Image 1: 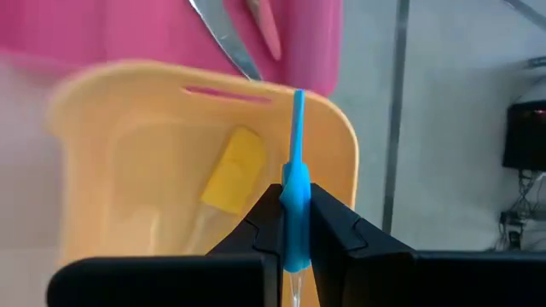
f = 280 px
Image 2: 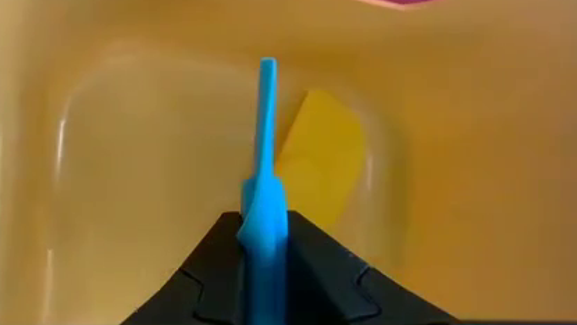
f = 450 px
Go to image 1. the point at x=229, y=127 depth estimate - 0.7 ft
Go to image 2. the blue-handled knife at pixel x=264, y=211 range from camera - 0.3 ft
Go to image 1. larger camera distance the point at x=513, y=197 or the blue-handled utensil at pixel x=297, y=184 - The point at x=513, y=197
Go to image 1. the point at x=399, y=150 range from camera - 5.1 ft
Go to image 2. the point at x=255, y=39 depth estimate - 0.5 ft
